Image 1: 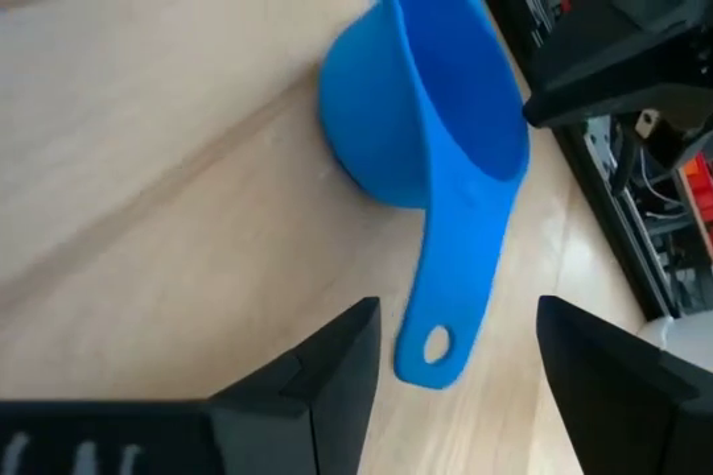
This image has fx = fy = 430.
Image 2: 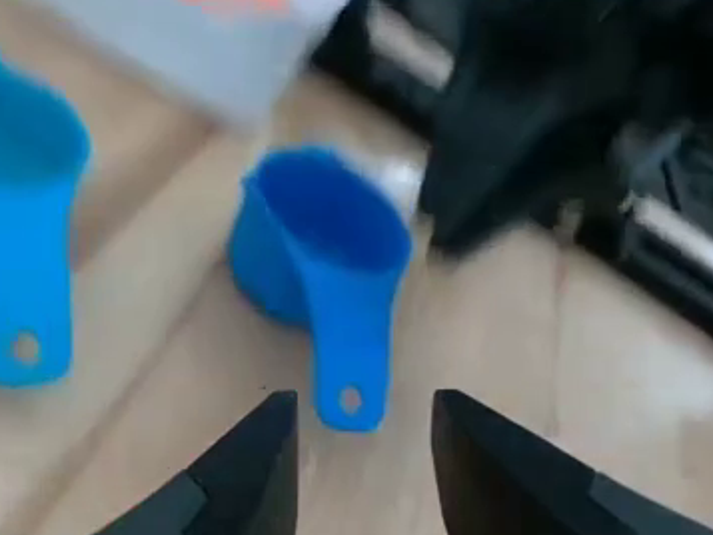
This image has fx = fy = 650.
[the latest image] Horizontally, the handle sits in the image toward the left.
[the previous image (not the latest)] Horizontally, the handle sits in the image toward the right.
